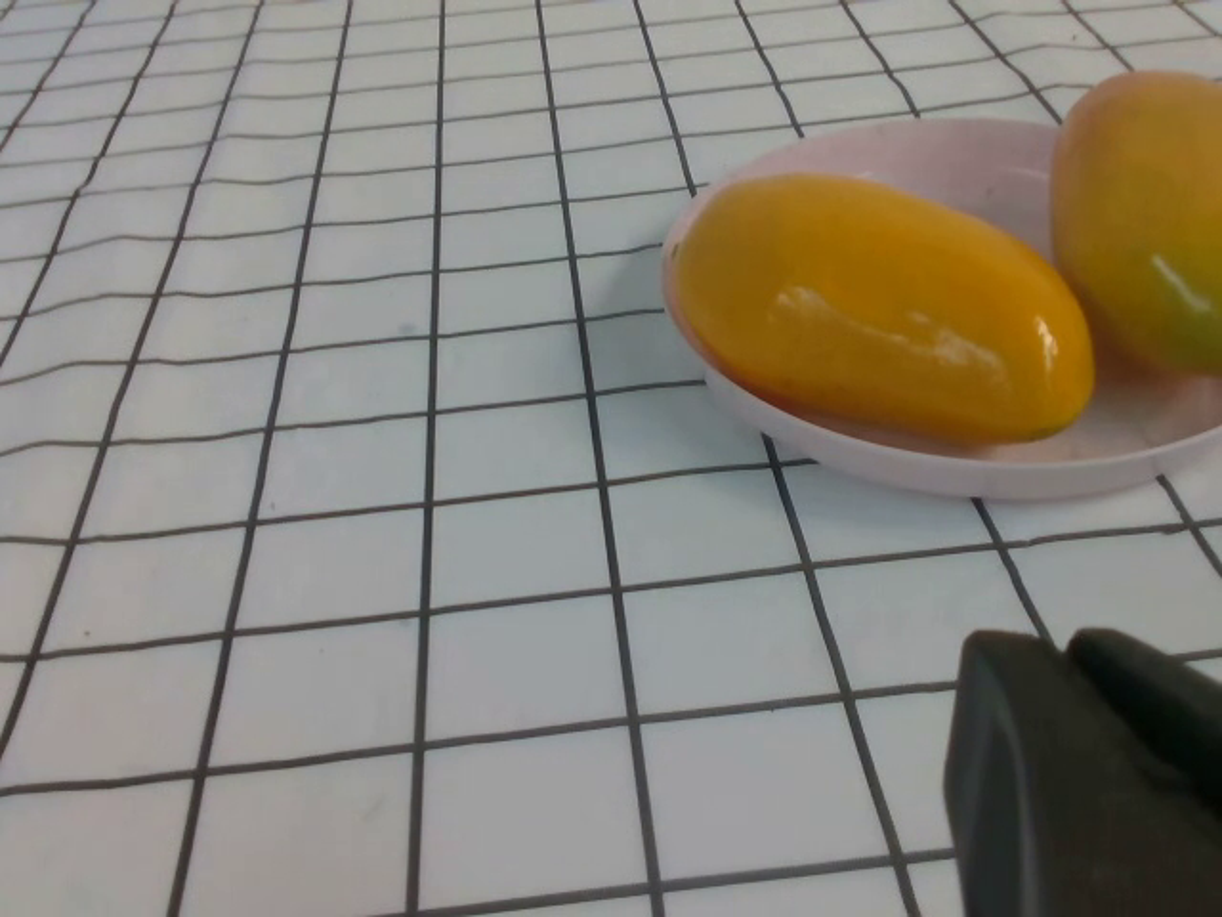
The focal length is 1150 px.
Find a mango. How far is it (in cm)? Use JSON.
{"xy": [860, 300], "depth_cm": 29.0}
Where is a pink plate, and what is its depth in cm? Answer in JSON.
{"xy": [1142, 428], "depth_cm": 31.1}
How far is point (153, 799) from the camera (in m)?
0.25
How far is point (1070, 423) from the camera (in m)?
0.28
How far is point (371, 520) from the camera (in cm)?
31.2
